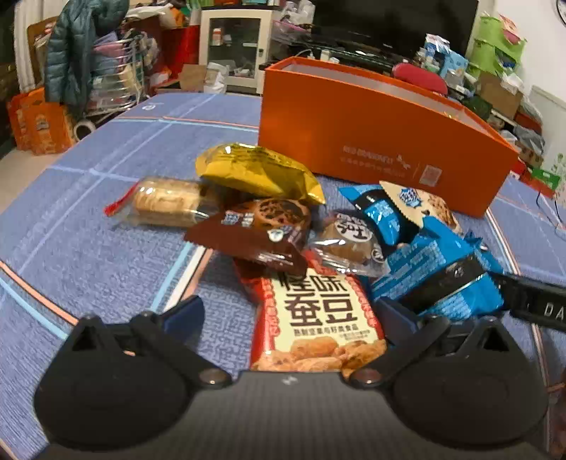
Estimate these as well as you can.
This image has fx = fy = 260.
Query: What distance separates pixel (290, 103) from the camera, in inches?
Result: 8.8
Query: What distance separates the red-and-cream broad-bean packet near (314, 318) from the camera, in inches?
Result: 4.8
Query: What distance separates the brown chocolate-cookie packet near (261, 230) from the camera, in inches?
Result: 6.0
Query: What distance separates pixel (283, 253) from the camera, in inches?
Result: 5.4
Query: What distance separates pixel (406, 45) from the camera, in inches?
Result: 48.2
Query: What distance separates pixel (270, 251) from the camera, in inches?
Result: 5.5
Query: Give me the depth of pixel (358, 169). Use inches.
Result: 10.2
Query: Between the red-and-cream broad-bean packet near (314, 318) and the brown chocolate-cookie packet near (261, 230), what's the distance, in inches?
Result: 2.4
